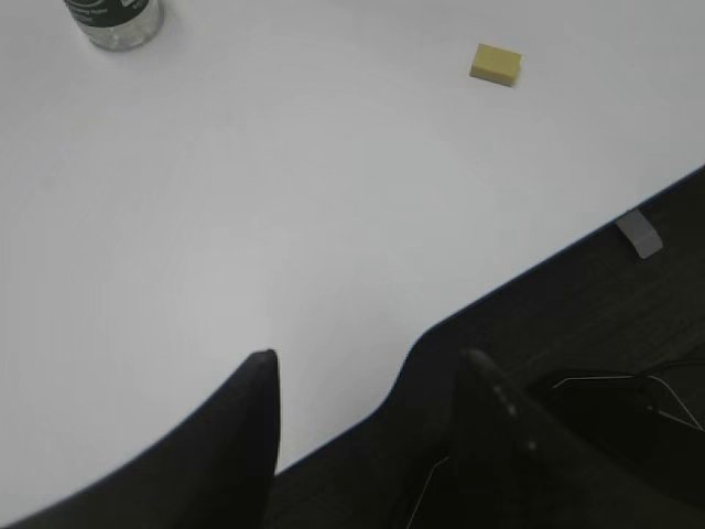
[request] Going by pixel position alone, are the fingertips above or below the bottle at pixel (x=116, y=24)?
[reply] below
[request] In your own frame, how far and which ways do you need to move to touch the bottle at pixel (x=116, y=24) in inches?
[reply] left: 6.5 in, up: 3.1 in, forward: 11.8 in
